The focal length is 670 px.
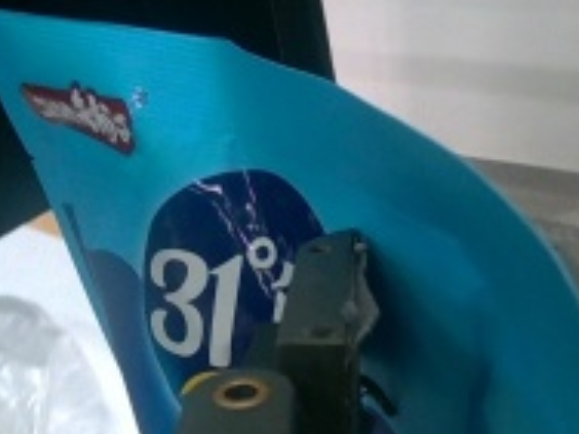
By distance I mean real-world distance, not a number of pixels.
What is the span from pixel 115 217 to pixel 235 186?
42 millimetres

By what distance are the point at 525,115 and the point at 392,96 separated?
393 millimetres

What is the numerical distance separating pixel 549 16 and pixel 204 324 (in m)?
1.565

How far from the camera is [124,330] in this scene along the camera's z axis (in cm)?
18.0

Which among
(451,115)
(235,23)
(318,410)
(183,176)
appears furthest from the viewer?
(451,115)

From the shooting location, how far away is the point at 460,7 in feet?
5.371

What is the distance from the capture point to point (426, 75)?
5.918 ft

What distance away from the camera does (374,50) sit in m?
1.866

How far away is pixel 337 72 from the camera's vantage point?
198.8 cm

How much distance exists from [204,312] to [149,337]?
0.89 inches

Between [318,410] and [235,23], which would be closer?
[318,410]

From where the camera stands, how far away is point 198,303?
0.524 ft

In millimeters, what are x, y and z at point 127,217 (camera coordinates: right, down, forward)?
(-38, 0, 166)

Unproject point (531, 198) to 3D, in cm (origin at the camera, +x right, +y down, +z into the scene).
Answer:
(64.7, -5.0, 172.7)

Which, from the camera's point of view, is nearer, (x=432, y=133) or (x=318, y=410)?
(x=318, y=410)

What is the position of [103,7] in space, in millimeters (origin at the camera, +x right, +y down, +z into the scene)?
(-392, -449, 1518)

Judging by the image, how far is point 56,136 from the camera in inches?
6.91

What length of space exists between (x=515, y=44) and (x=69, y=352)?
4.798 feet

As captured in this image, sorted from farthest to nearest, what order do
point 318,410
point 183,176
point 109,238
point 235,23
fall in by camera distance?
point 235,23 → point 109,238 → point 183,176 → point 318,410

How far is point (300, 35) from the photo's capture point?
178.7 cm

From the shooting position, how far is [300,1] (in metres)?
1.801

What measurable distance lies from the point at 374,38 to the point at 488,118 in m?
0.383

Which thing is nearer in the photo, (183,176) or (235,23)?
(183,176)
